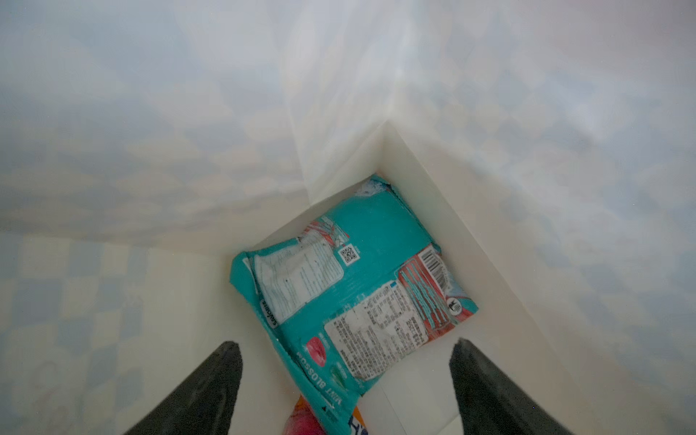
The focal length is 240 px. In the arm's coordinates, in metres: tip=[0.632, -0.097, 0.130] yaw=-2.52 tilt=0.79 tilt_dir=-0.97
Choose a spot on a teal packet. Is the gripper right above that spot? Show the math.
Teal packet: pixel (351, 292)
Where the gripper would land: (342, 328)
Offset right in the picture ≈ 0.007 m
Offset up in the picture ≈ 0.026 m
Picture right, in the arm's axes = (cos(yaw), sin(yaw)) = (cos(-2.52), sin(-2.52)) = (-0.813, -0.582)
Picture up, in the arm's axes = (-sin(yaw), cos(yaw)) = (0.582, -0.813)
Move = offset right × picture right + offset up × picture up = 0.007 × (-0.813, -0.582) + 0.026 × (0.582, -0.813) = (0.009, -0.025) m
Target = tip + move = (0.632, -0.097) + (0.009, -0.025) = (0.641, -0.122) m
Distance to move = √(0.009² + (-0.025)²) = 0.027 m
Lined up (within 0.02 m)? 0.027 ≥ 0.02, so no
